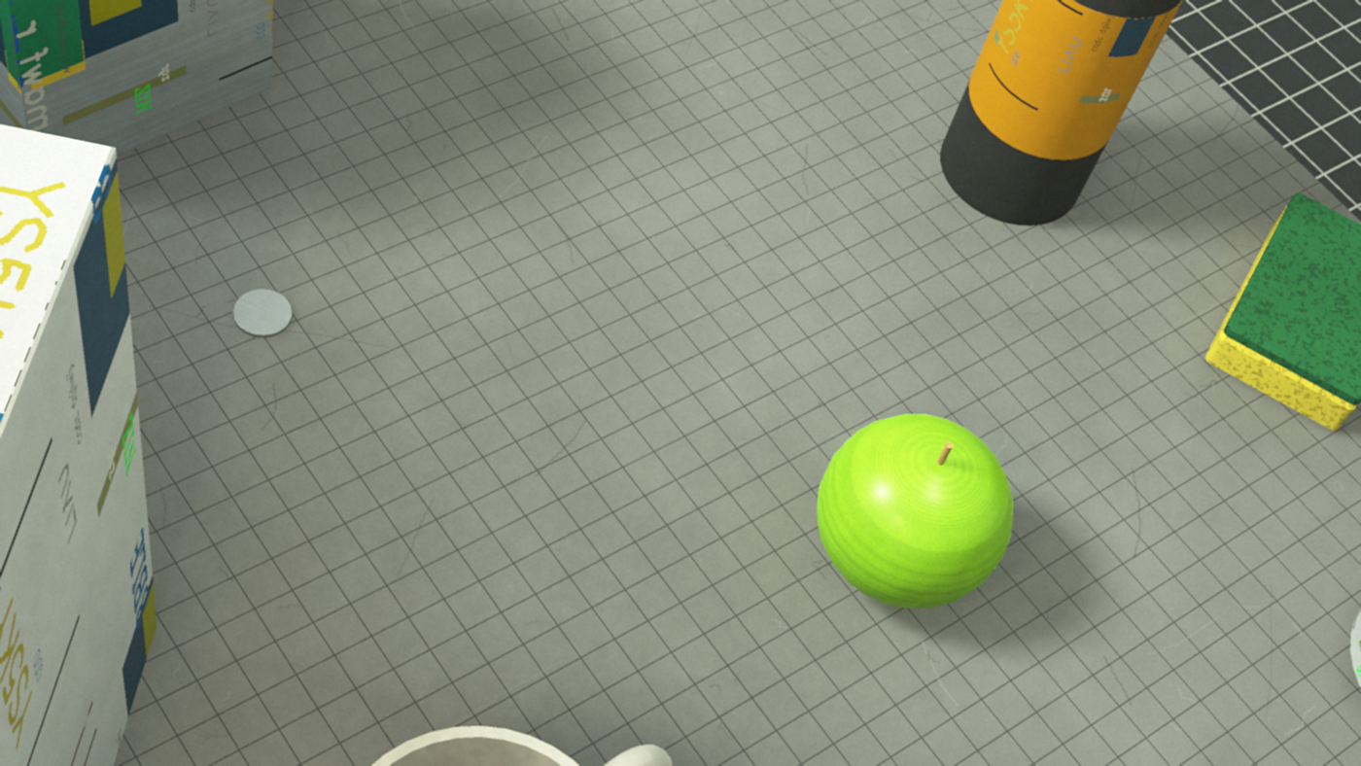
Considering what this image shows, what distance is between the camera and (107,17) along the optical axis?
651 millimetres

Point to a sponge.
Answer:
[1300,315]

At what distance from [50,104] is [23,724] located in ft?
0.95

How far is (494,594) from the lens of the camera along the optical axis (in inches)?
24.75

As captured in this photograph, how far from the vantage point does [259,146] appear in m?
0.72

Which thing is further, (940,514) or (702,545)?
(702,545)

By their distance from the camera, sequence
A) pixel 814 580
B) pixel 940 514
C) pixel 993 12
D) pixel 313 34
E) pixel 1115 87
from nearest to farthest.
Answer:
pixel 940 514, pixel 814 580, pixel 1115 87, pixel 313 34, pixel 993 12

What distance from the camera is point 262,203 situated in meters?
0.71

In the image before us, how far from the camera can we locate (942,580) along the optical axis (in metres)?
0.62

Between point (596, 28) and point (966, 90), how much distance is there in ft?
0.51

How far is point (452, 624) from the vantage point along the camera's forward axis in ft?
2.03

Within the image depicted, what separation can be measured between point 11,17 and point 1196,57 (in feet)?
5.72

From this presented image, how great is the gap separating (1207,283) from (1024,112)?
0.11m

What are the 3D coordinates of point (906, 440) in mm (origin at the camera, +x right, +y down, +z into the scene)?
(74, 19, 622)

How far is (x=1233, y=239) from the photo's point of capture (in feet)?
2.58

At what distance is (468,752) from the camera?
492 mm

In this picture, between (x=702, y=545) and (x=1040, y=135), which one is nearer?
(x=702, y=545)

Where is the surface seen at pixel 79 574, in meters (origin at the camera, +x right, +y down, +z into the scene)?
(-0.149, 0.047, 0.471)
